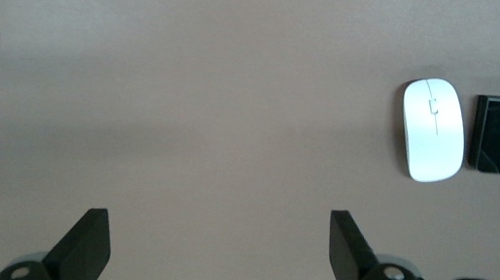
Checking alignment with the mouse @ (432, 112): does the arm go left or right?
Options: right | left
right
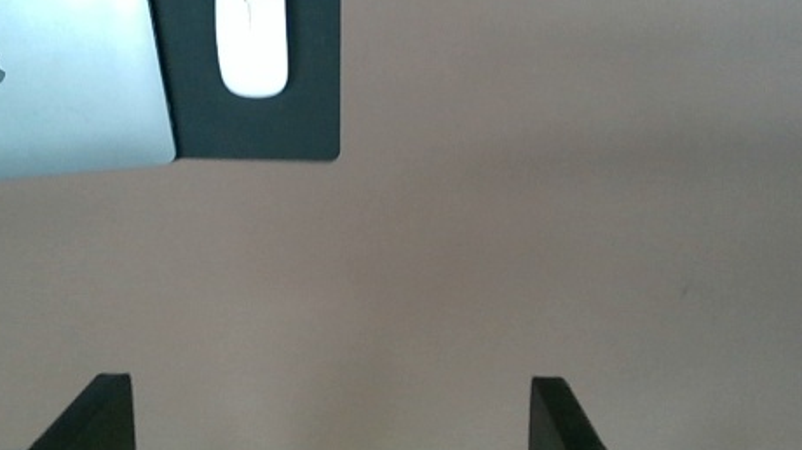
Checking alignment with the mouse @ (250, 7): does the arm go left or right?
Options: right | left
left
